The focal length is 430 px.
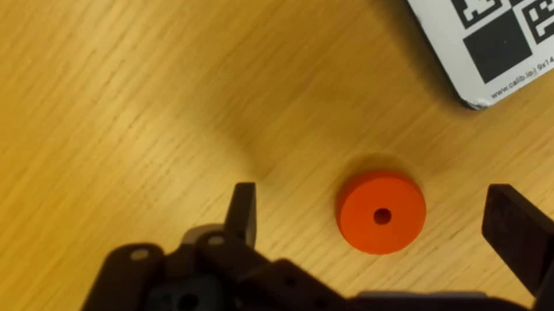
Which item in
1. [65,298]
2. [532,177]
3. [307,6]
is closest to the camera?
[307,6]

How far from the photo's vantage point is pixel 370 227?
0.566 ft

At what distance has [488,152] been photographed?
0.17m

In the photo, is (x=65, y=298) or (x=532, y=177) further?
(x=65, y=298)

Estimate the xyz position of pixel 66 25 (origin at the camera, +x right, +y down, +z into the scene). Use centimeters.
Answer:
(-7.8, -4.8, 15.9)

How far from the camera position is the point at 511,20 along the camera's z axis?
14.8cm

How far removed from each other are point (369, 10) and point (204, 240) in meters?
0.10

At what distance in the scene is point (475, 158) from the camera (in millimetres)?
174

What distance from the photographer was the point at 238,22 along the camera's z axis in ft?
0.52

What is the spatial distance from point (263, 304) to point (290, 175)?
9.0 cm

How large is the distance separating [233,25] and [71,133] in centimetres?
7.8

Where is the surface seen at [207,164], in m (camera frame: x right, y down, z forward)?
(-0.028, 0.003, 0.176)

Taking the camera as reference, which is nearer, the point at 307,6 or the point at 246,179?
the point at 307,6

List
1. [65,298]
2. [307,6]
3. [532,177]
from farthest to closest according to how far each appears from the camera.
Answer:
1. [65,298]
2. [532,177]
3. [307,6]

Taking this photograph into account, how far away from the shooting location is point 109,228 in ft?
0.61

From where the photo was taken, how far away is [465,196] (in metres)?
0.18

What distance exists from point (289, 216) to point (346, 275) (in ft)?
0.13

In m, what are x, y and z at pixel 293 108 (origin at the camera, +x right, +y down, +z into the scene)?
(0.007, -0.018, 0.168)

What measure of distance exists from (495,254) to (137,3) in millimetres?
182

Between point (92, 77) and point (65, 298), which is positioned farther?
point (65, 298)

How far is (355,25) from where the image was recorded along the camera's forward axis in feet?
0.52

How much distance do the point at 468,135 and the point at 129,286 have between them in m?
0.14

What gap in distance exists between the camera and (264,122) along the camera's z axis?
0.556 ft
